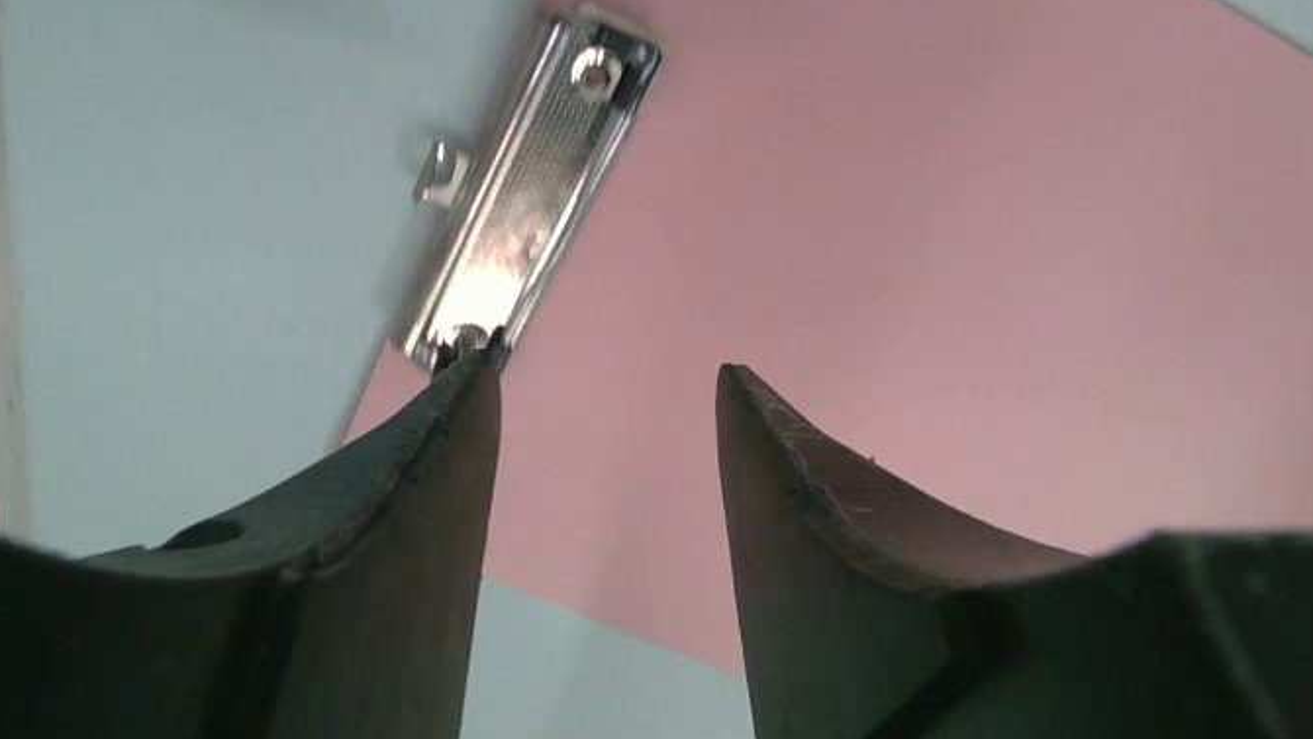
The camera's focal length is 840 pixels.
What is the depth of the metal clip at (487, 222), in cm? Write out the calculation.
Real size ≈ 9.7 cm
Endpoints: (414, 362), (599, 8)
Size in the image = √((599 - 414)² + (362 - 8)²) = 399 px
Depth = focal length × real size / size in the image = 840 × 9.7 / 399 = 20.4 cm
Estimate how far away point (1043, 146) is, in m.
0.19
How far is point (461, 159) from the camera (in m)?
0.20
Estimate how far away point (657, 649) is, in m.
0.26
